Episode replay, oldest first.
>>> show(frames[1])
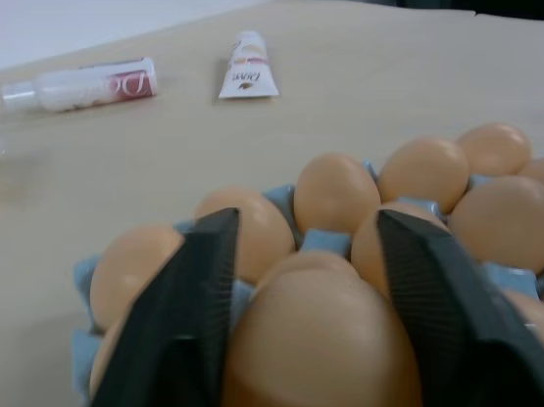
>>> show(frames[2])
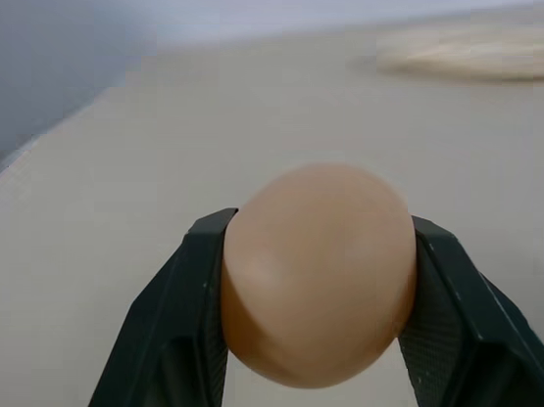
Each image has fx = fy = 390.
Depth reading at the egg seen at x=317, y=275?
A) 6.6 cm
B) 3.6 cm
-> A
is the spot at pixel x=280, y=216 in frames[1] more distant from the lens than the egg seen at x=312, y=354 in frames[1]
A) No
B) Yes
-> B
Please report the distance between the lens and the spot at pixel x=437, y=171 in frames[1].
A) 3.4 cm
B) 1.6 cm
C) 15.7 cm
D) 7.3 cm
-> C
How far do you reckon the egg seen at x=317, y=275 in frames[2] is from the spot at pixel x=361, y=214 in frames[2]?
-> 1.5 cm.
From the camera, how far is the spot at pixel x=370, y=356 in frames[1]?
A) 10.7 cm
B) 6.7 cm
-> B
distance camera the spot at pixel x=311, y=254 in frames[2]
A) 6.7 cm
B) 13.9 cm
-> A
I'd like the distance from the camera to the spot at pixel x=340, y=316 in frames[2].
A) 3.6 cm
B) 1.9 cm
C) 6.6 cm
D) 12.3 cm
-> C
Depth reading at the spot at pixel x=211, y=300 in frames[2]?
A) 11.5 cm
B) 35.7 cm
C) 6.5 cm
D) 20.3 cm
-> C
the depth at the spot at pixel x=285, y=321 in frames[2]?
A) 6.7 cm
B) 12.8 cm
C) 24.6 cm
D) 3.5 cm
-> A
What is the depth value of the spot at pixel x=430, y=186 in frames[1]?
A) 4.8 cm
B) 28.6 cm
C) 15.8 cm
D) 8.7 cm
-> C
